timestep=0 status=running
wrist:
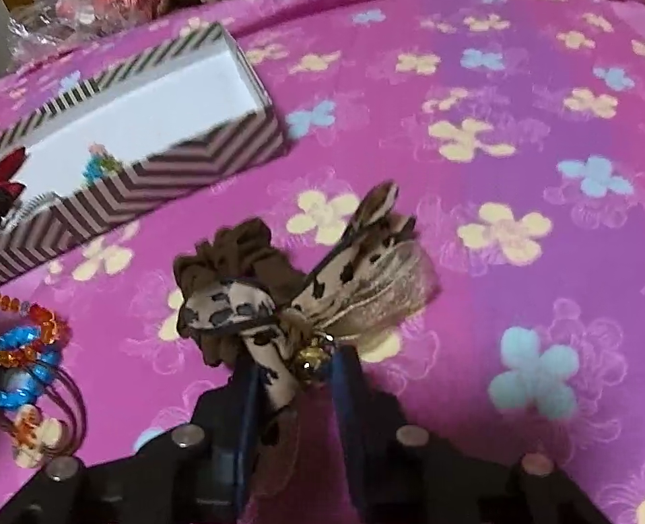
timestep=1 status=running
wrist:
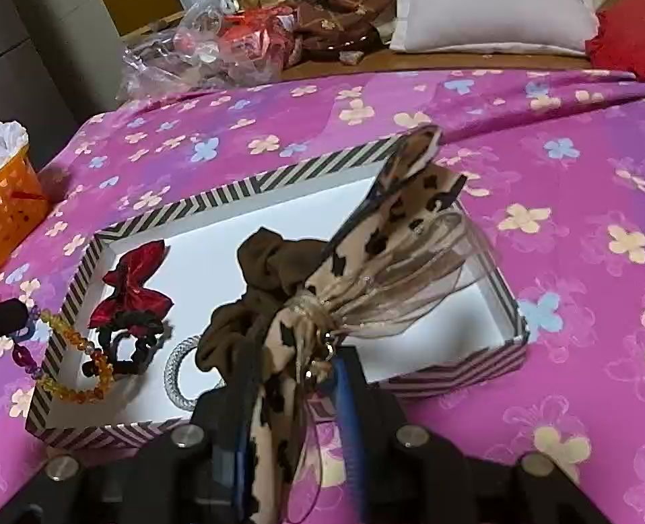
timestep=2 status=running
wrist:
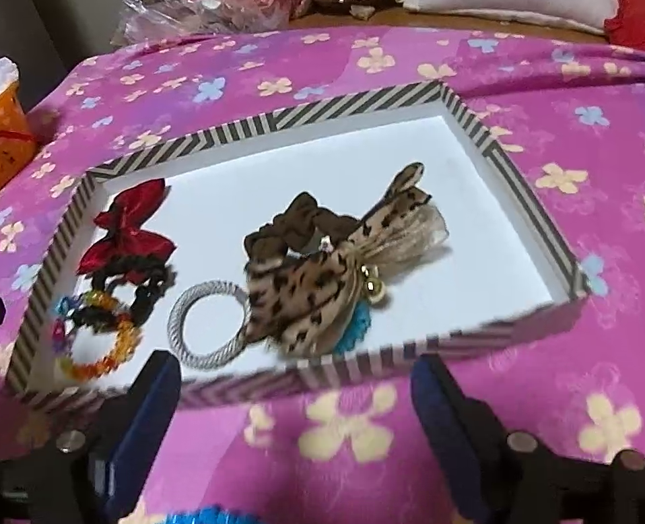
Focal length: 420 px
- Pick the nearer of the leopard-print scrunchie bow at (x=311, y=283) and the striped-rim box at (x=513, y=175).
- the leopard-print scrunchie bow
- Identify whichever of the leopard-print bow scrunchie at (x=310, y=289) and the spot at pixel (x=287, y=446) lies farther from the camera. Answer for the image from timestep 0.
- the leopard-print bow scrunchie at (x=310, y=289)
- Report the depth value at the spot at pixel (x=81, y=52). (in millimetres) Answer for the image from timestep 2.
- approximately 1370 millimetres
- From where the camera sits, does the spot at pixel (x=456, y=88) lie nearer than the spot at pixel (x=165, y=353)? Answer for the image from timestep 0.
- no
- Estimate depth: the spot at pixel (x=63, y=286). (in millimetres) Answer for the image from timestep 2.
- approximately 269 millimetres
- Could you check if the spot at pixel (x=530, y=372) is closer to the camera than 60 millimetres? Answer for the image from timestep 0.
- no
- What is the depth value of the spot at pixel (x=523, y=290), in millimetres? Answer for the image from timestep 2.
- approximately 215 millimetres
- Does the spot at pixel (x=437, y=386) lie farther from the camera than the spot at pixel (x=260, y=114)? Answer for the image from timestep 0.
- no
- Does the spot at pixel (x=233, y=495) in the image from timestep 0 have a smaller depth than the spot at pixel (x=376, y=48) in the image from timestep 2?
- yes
